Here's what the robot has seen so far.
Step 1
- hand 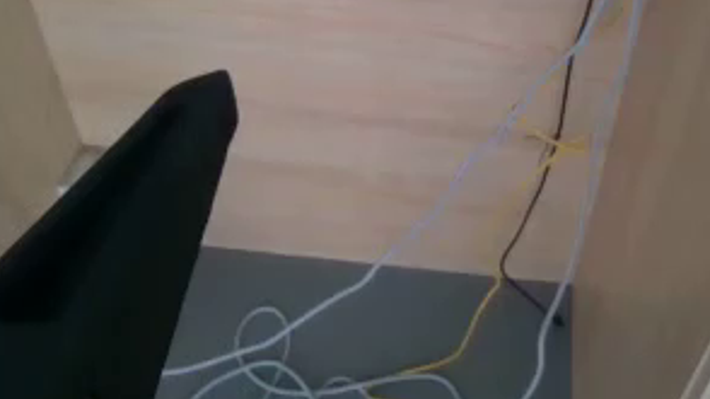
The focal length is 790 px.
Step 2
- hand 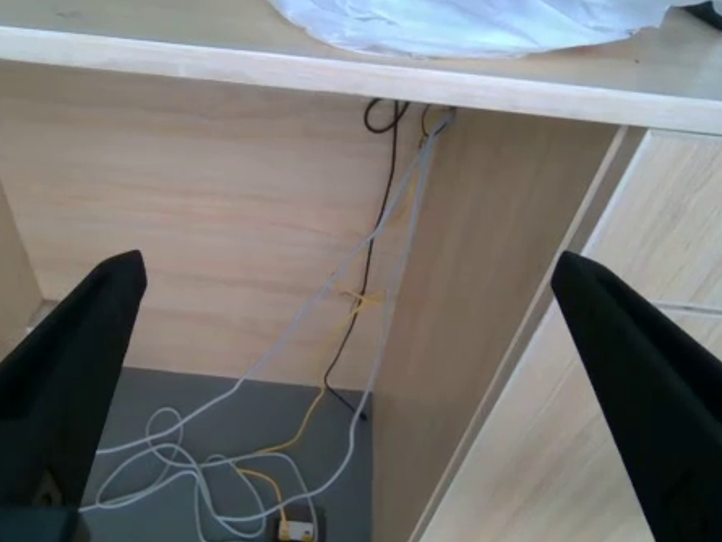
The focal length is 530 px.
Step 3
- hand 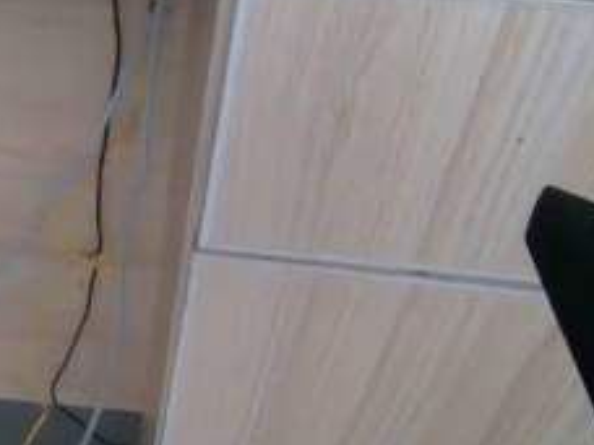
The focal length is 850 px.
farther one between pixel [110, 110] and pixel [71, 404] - Pixel [71, 404]
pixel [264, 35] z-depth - 28 centimetres
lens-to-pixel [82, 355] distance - 113 centimetres
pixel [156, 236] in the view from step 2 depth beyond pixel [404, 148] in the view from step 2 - 13 centimetres
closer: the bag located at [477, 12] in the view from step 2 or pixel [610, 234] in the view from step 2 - The bag located at [477, 12] in the view from step 2
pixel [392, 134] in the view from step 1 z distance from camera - 109 centimetres
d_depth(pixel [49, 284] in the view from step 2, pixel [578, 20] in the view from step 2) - 77 centimetres
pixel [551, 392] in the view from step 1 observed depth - 114 centimetres
